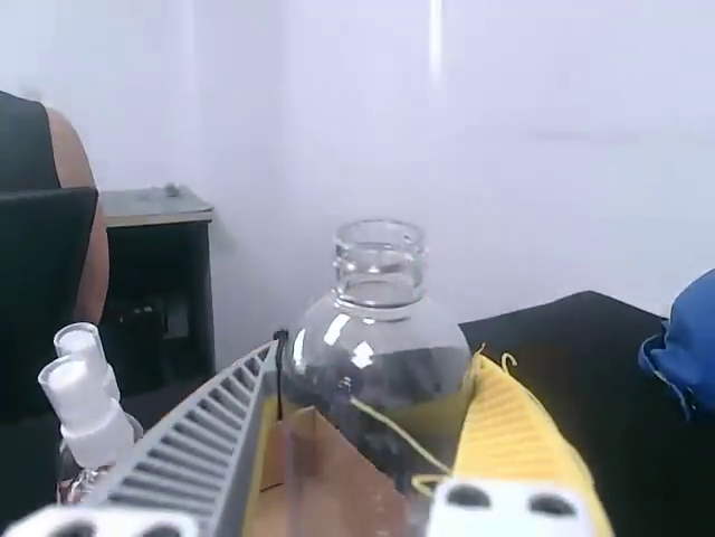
> Range to the point at (285, 28)?
50 inches
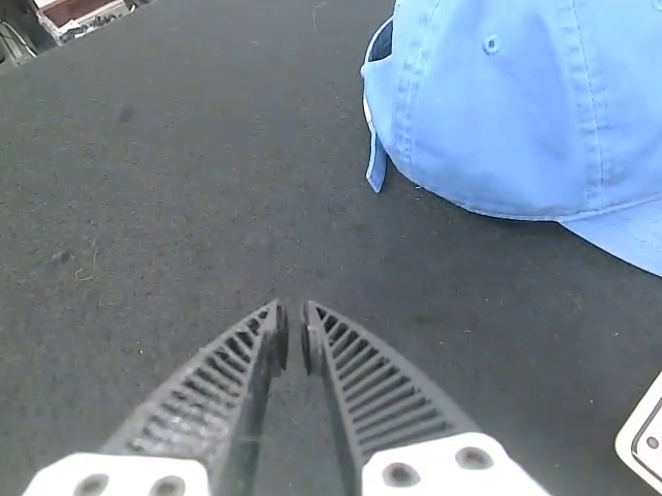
> Range to the point at (564, 64)?
7 inches
